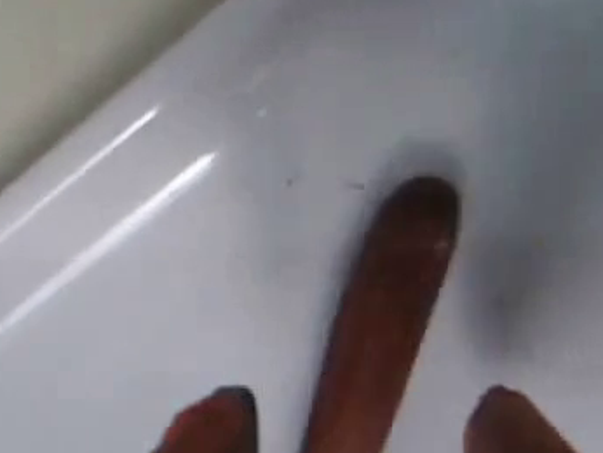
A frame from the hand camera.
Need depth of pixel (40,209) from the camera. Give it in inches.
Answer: 5.7 in
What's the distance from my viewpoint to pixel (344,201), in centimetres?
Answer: 14.0 cm
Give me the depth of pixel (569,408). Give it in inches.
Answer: 5.3 in
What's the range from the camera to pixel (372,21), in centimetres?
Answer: 12.6 cm
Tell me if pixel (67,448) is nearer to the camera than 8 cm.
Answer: nope
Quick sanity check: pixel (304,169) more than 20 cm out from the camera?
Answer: nope
